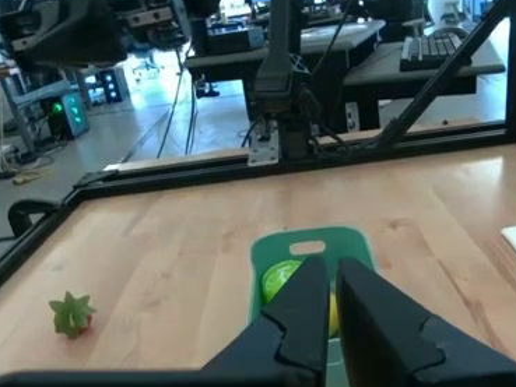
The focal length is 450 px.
Along the gripper's pointing direction, the green ball @ [271, 274] lies ahead of the fingertips by 25 centimeters.
Lining my fingers up with the green ball @ [271, 274] takes a sideways move of 3 centimeters to the left.
